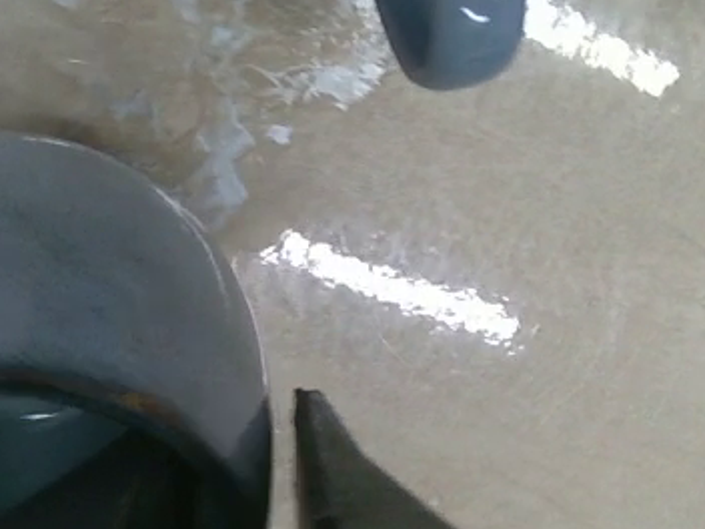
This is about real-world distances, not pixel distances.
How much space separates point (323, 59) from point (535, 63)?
4.9cm

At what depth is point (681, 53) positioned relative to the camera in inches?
7.33

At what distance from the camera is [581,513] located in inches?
9.43

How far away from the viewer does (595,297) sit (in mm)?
209

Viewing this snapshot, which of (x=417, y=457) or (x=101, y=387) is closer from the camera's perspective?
(x=101, y=387)

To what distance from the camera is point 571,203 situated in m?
0.196

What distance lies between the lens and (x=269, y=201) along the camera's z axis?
180 millimetres

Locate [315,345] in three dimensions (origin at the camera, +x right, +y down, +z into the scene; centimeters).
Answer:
(-1.0, 2.1, 19.8)

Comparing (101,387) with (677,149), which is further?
(677,149)

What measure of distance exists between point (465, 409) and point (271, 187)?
8.4cm

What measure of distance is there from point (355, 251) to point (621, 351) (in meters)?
0.082

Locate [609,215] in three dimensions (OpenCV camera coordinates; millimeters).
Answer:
(64, -12, 200)

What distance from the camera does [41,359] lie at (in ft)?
0.312

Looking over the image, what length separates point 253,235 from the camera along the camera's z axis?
0.183 meters

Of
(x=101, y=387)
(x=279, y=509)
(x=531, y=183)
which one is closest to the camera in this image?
(x=101, y=387)

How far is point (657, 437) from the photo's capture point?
23.3 centimetres

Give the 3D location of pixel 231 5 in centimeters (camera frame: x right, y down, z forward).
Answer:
(-2.5, -5.4, 16.1)

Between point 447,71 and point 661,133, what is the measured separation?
0.340 feet

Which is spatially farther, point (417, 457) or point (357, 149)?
point (417, 457)

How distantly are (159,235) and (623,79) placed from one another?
0.117 m

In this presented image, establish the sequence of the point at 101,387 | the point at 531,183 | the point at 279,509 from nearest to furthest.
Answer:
the point at 101,387
the point at 531,183
the point at 279,509

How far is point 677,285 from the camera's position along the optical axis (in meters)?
0.212

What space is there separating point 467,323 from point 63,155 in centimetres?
11.5
